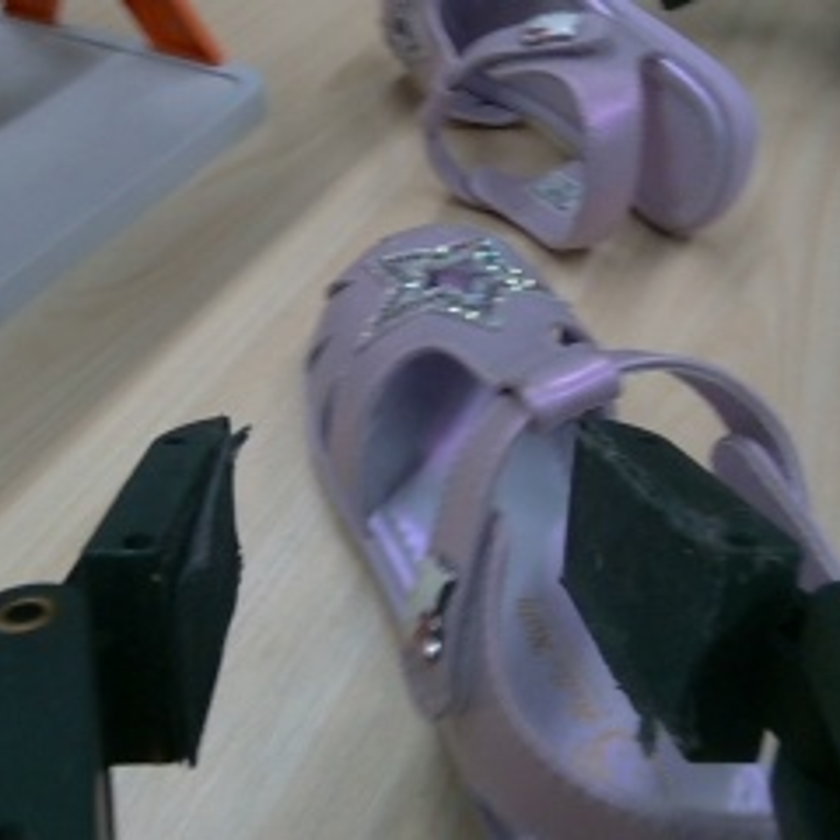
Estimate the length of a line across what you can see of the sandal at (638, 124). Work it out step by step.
True size ≈ 10.1 cm
Edge pixels: (425, 124), (754, 124)
Apparent size = 754 - 425 = 329 px
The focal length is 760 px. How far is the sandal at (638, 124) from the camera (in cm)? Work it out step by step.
Depth = focal length × true size / apparent size = 760 × 10.1 / 329 = 23.3 cm
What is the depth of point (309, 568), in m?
0.184
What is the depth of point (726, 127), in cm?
22.0
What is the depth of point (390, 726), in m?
0.159
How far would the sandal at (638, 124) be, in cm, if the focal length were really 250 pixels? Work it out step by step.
Depth = focal length × true size / apparent size = 250 × 10.1 / 329 = 7.7 cm
